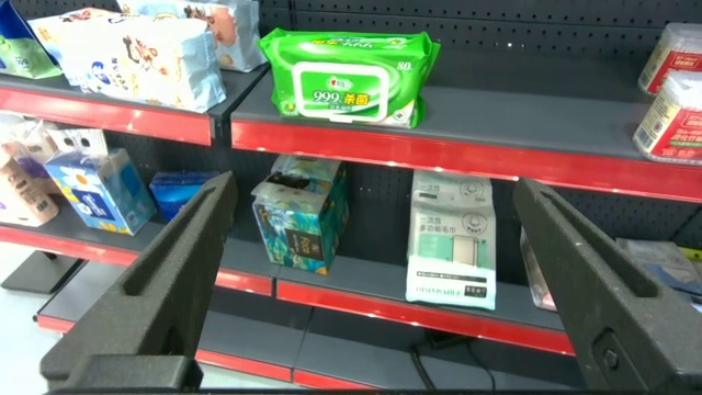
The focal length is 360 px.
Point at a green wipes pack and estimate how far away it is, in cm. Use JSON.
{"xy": [350, 76], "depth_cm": 41.5}
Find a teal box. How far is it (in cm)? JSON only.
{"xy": [302, 209], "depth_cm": 63.2}
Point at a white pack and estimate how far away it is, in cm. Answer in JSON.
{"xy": [452, 237], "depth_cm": 71.1}
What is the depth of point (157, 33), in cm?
43.4
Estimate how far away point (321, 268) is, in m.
0.728
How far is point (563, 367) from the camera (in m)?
0.941
